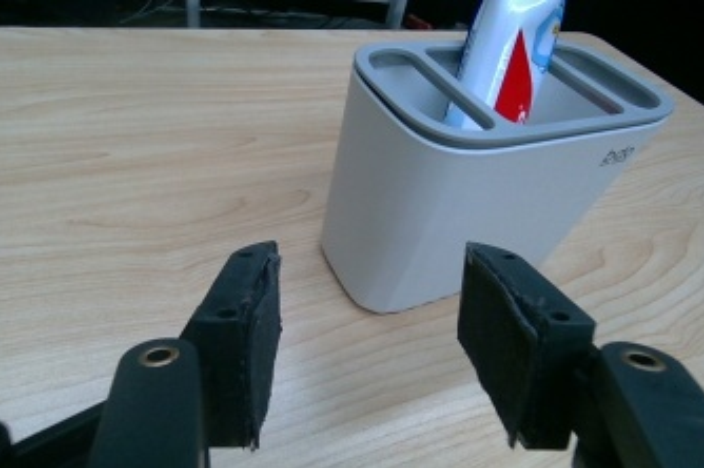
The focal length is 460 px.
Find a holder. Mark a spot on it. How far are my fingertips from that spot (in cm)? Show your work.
Where the fingertips would meet: at (366, 283), depth ≈ 11.4 cm
Holder: at (468, 199), depth ≈ 18.5 cm
Forward = object depth - fingertip depth = 18.5 - 11.4 = 7.1 cm
Right of the fingertips ≈ 4.8 cm
Down from the fingertips ≈ -2.9 cm
Distance = √(forward² + right² + down²) = √(7.1² + 4.8² + (-2.9)²) = 9.0 cm
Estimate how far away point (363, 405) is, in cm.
20.9
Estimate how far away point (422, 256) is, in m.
0.208
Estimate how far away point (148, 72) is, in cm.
36.1
